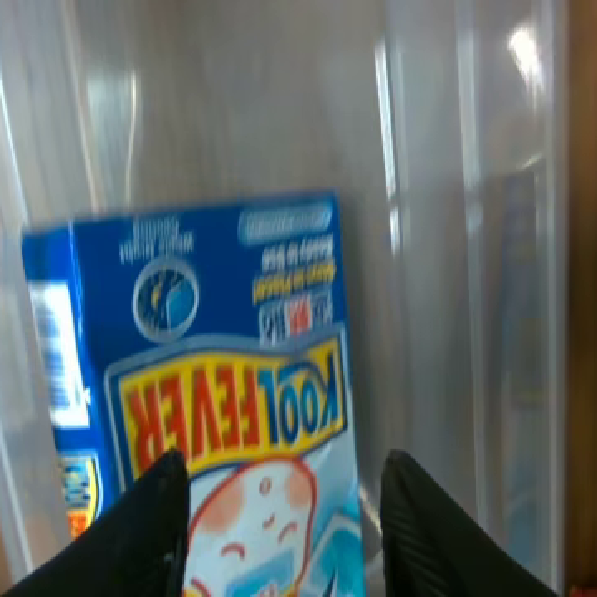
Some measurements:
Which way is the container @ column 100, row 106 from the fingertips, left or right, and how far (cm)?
left by 7.0

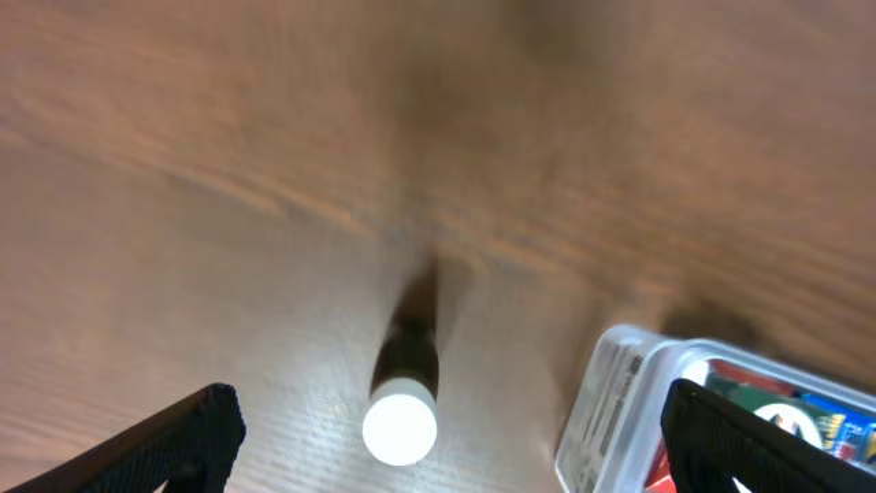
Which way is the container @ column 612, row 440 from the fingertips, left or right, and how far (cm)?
right by 8.7

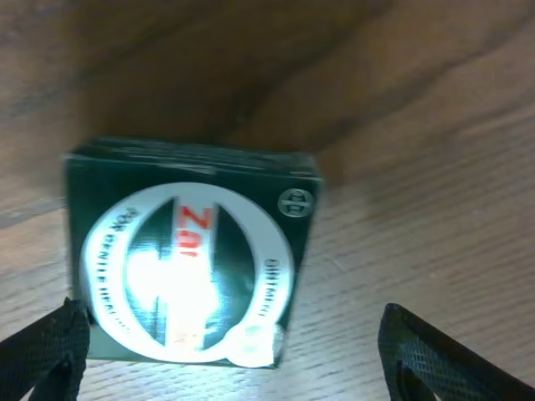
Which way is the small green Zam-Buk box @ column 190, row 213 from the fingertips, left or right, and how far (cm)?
left by 1.1

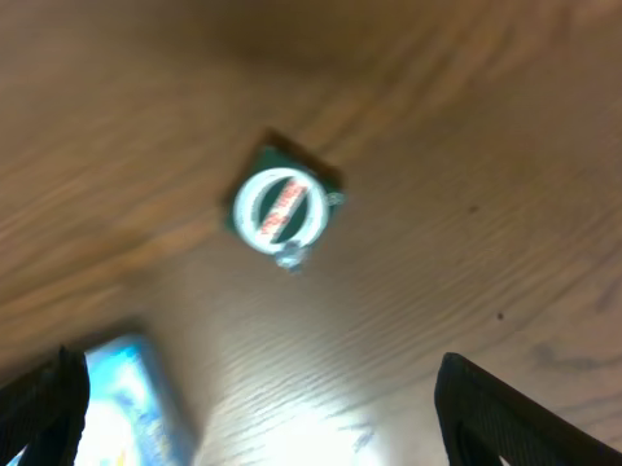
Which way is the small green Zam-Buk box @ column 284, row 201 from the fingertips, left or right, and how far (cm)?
right by 1.4

